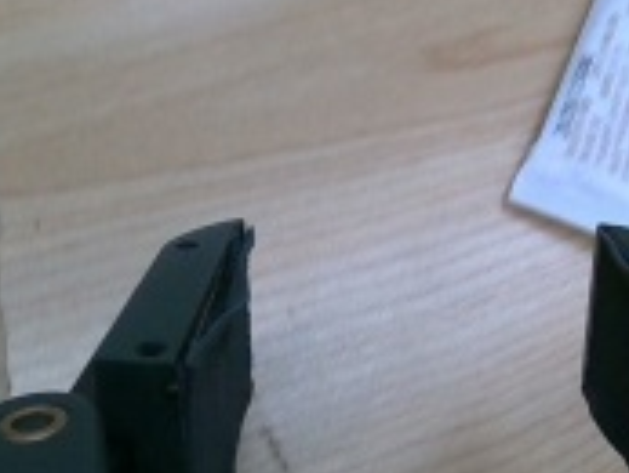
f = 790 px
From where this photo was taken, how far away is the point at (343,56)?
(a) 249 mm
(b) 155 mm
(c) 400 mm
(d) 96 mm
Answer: b
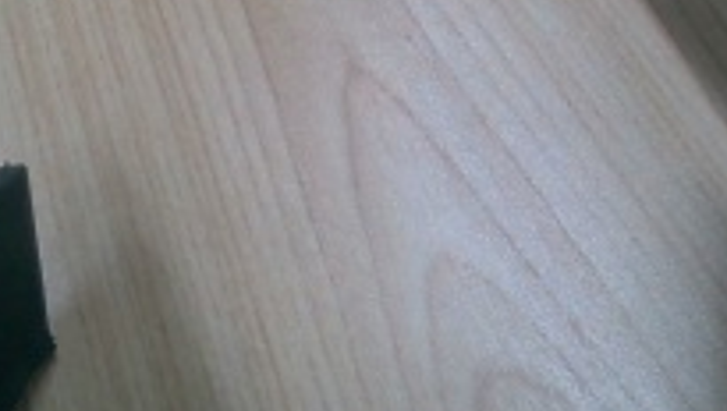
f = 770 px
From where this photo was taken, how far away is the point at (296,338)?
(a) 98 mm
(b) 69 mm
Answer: a
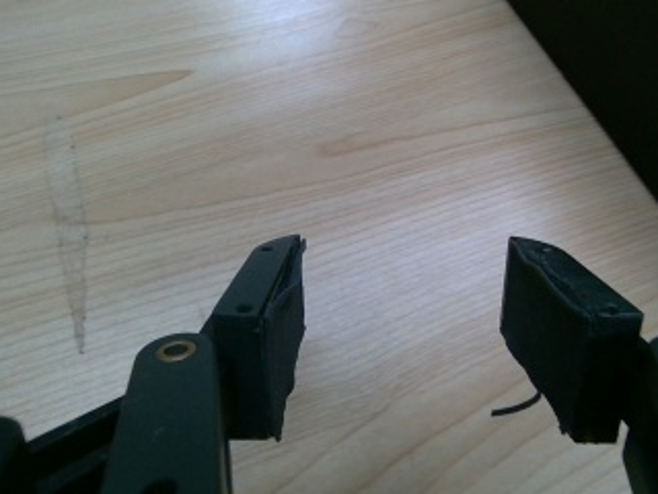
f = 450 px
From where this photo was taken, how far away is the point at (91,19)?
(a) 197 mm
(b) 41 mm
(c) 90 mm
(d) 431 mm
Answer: a
